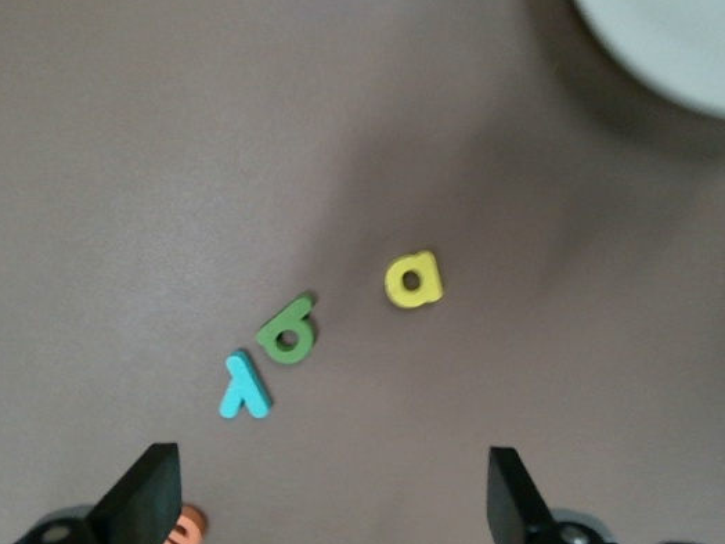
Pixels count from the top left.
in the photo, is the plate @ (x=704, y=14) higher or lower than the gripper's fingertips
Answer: higher
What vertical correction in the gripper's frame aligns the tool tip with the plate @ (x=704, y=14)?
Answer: 163 millimeters up
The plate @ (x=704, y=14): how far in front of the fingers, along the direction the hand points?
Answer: around 95 millimeters
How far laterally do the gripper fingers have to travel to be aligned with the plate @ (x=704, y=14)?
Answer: 162 millimeters right
